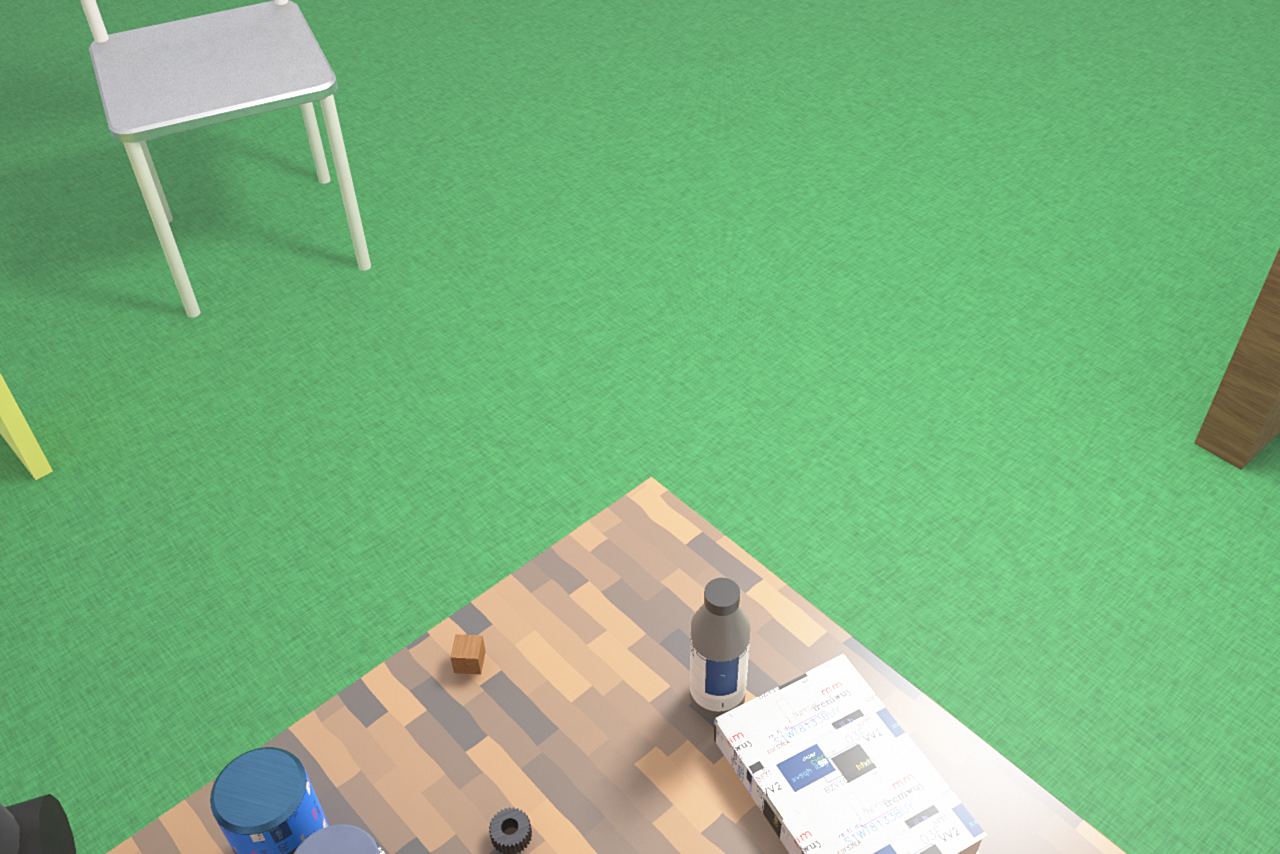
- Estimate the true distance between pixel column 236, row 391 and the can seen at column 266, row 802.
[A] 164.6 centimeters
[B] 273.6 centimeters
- A
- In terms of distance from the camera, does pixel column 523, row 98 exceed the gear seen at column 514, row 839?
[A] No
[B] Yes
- B
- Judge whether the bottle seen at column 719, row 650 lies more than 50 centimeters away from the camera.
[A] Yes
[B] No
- A
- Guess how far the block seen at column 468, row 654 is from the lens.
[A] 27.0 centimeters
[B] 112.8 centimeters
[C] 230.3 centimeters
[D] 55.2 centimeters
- B
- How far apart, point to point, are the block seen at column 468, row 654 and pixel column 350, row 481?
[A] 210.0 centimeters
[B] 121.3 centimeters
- B
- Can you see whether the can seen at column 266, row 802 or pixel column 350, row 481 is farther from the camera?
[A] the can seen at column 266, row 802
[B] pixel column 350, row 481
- B
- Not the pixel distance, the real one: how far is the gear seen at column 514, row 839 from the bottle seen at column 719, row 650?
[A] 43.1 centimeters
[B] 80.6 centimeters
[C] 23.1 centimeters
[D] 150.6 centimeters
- C
